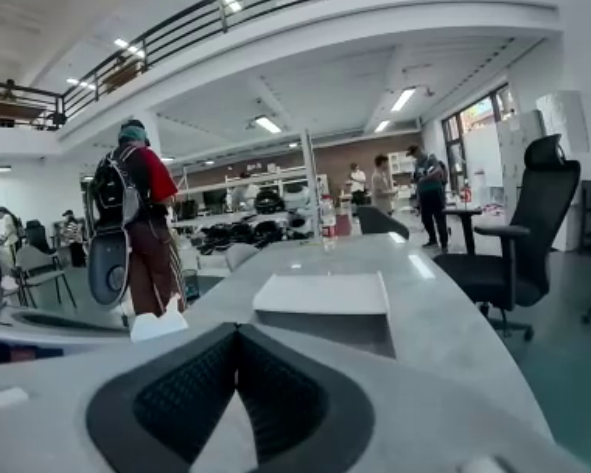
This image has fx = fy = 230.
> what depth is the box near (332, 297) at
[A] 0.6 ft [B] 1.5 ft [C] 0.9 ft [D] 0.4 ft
[B] 1.5 ft
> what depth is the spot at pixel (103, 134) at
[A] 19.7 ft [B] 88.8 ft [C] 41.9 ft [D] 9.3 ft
[D] 9.3 ft
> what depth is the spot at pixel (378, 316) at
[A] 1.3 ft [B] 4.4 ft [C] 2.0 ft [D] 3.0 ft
[A] 1.3 ft
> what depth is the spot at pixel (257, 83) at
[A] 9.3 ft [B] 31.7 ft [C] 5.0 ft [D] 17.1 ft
[A] 9.3 ft
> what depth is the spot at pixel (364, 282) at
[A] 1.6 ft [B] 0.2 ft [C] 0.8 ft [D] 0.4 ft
[A] 1.6 ft
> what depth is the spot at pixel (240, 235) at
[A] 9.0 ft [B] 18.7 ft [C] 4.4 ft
[A] 9.0 ft
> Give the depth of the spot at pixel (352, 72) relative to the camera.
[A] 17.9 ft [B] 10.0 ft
[B] 10.0 ft
